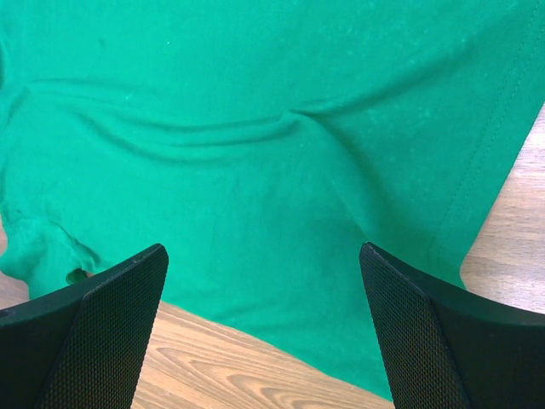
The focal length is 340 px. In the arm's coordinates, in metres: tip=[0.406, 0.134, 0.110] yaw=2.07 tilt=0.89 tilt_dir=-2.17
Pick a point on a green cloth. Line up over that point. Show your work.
Green cloth: at (260, 138)
Going straight down, the gripper lands at: (332, 221)
Gap right in the picture ≈ -0.056 m
Gap up in the picture ≈ 0.059 m
Picture right, in the arm's axes = (cos(yaw), sin(yaw)) = (cos(2.07), sin(2.07)) = (-0.479, 0.878)
Picture up, in the arm's axes = (-sin(yaw), cos(yaw)) = (-0.878, -0.479)
Move = gap right * picture right + gap up * picture up = -0.056 * (-0.479, 0.878) + 0.059 * (-0.878, -0.479) = (-0.025, -0.077) m
New position = tip + move = (0.406, 0.134) + (-0.025, -0.077) = (0.381, 0.057) m
Length of the move = sqrt((-0.025)^2 + (-0.077)^2) = 0.081 m
Lined up already (within 0.02 m)? 0.081 >= 0.02, so no
